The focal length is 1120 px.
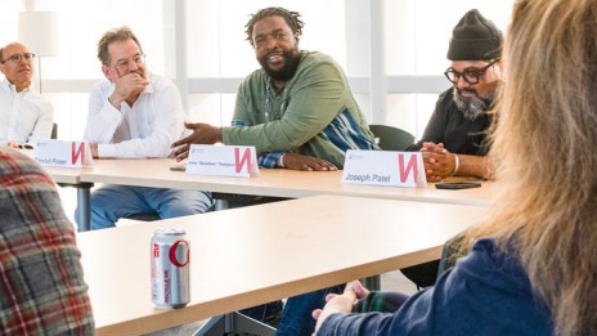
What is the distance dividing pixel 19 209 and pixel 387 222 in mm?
1689

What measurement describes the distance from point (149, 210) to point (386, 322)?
127 inches

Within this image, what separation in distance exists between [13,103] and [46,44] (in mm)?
912

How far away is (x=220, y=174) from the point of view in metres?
4.02

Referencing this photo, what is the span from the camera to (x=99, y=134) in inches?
201

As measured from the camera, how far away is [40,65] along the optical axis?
23.5 ft

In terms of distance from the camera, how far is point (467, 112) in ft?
13.4

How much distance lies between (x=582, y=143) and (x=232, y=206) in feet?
9.87

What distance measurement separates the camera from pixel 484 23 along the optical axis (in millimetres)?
3974

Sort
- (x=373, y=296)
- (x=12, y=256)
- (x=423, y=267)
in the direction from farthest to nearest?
1. (x=423, y=267)
2. (x=373, y=296)
3. (x=12, y=256)

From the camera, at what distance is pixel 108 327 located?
174 centimetres

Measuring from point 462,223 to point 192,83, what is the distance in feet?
13.2

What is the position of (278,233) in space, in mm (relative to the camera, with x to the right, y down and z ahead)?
(-48, 156, 2673)

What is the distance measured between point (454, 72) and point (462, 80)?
0.13ft

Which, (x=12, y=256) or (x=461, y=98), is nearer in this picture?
(x=12, y=256)

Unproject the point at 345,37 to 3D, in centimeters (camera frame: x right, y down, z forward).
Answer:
(25, -70, 609)

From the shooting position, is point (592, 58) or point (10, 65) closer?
point (592, 58)

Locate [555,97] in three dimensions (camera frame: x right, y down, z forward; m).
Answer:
(0.30, -0.08, 1.37)

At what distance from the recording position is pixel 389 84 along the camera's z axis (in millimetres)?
5936

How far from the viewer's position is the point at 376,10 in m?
5.90

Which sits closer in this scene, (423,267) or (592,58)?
(592,58)

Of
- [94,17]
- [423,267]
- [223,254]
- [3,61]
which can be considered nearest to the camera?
[223,254]

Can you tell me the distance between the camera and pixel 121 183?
13.9 feet
